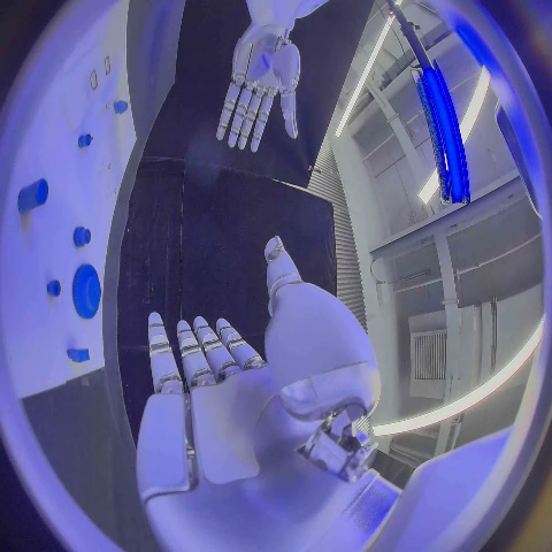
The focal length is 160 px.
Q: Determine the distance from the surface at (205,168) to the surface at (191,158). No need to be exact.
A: 4 inches
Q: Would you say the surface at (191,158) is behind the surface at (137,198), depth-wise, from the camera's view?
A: Yes
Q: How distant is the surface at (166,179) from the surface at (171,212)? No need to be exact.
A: 6 inches
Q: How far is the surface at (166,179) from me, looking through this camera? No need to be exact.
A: 24 inches
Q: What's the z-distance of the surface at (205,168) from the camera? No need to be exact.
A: 28 inches
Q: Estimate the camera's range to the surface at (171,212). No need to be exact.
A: 25 inches
